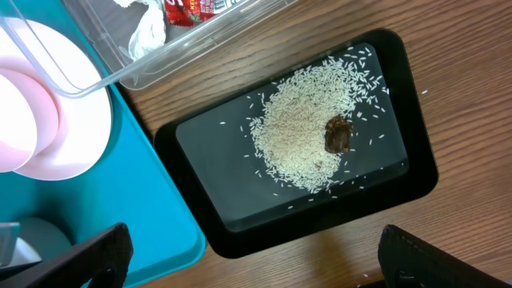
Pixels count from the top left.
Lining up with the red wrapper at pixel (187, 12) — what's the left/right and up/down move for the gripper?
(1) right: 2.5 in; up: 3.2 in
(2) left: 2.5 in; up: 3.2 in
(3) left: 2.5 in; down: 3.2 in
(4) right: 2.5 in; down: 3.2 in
(2)
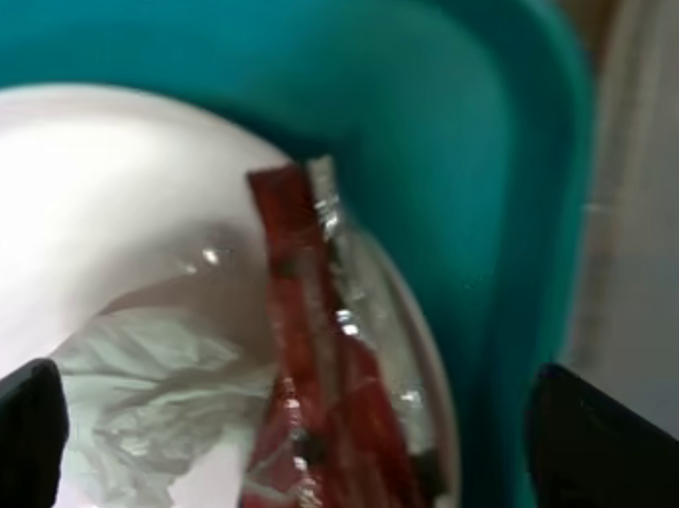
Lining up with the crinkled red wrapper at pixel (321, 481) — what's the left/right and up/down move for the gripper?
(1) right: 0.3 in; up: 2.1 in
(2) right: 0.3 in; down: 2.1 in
(2)
